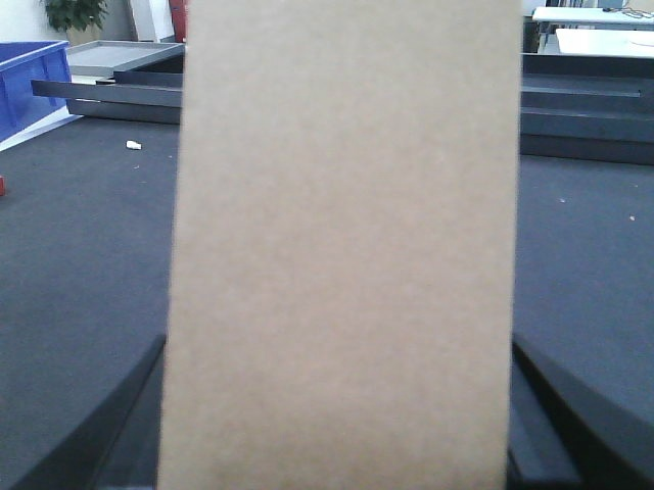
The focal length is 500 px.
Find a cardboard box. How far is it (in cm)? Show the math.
Position in the image: (342, 235)
Opposite edges: (173, 238), (514, 252)
Span in the image = √((514 - 173)² + (252 - 238)²) = 341 px
Physical span ≈ 5.8 cm
Depth = focal length · physical span / span in the image = 500 · 5.8 / 341 = 8.5 cm
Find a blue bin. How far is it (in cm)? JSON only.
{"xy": [31, 83], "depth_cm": 113.1}
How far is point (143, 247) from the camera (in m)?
0.699
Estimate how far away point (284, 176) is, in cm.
8.7
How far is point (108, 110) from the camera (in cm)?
118.5
